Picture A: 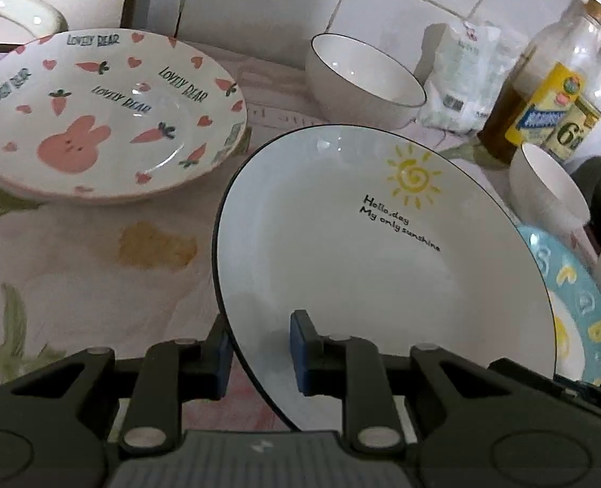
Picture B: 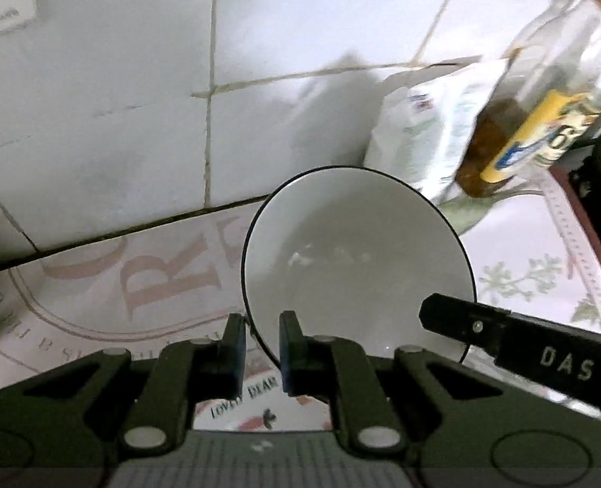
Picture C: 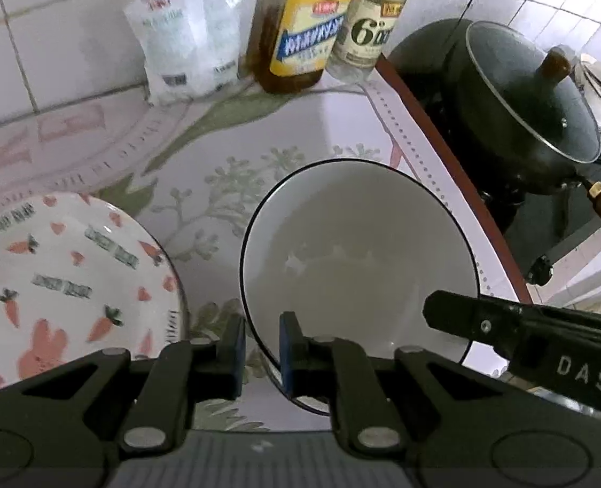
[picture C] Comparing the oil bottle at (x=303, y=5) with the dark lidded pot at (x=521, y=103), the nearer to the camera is the oil bottle.
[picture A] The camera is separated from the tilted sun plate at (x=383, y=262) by 0.21 m.
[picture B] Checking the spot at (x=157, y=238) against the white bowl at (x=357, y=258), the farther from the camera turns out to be the spot at (x=157, y=238).
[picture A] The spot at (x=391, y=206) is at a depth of 0.22 m.
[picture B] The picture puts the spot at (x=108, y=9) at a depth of 0.14 m.
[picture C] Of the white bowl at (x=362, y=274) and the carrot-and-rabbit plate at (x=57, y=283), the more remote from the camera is the carrot-and-rabbit plate.
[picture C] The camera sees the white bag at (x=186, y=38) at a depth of 0.33 m.
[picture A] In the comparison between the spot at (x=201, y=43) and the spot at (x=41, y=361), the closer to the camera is the spot at (x=41, y=361).
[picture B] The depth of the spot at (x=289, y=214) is 0.19 m.
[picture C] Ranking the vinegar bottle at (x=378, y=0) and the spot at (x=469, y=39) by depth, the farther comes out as the spot at (x=469, y=39).
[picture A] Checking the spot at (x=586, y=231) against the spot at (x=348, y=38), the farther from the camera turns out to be the spot at (x=586, y=231).
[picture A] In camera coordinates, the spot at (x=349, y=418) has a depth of 0.07 m.
